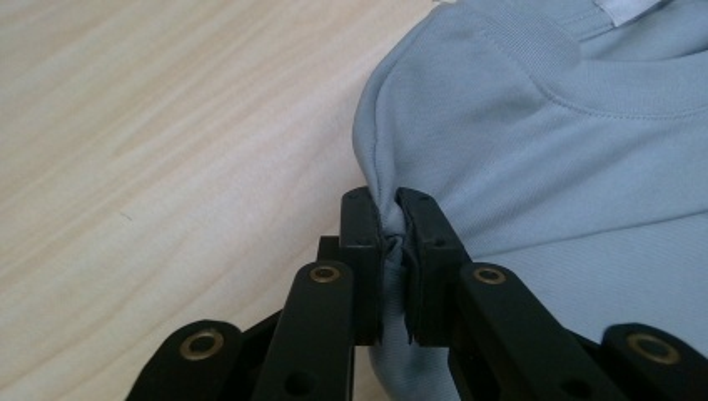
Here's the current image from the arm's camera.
Please tell me the depth of the surface at (461, 76) as seen from the camera.
108 mm

closest to cam between the grey-blue T-shirt near (535, 142) and the surface at (207, 97)?
the grey-blue T-shirt near (535, 142)

Does the surface at (655, 203) or the surface at (548, 341) sit farther from the camera?
the surface at (655, 203)

Can you tell how far the surface at (231, 52) is from the camera?
156 mm

What's the straight distance from the surface at (548, 341) over to the grey-blue T-shirt near (535, 142)?
66 mm

